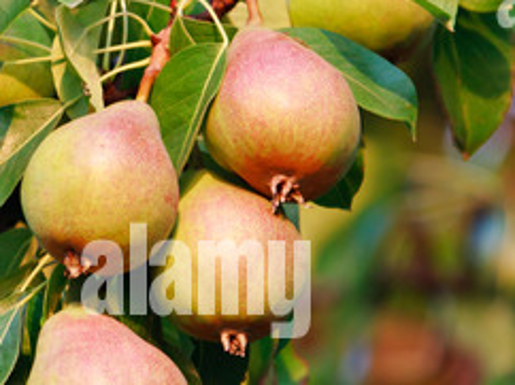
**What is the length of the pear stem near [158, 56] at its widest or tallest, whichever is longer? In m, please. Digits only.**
0.041

